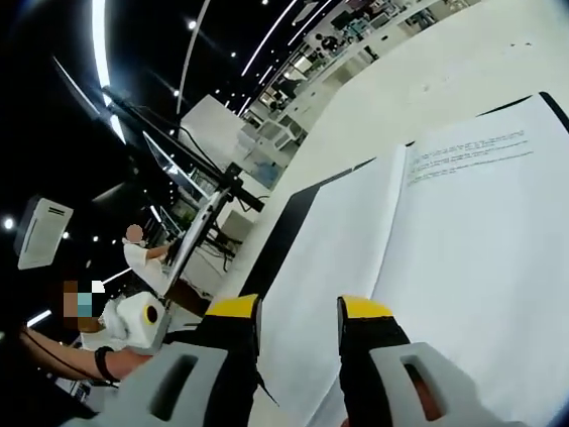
Q: Camera-to-pixel (345, 251) range?
A: 0.21 m
Q: Need to know the nearer one: pixel (286, 152) or pixel (250, 166).
A: pixel (286, 152)
Q: Camera distance of pixel (304, 177)?
A: 0.47 m
Q: Which is at a greater distance from the camera, pixel (233, 51) or pixel (448, 228)?
A: pixel (233, 51)
Q: Report the depth value at pixel (229, 213).
A: 1.88 m
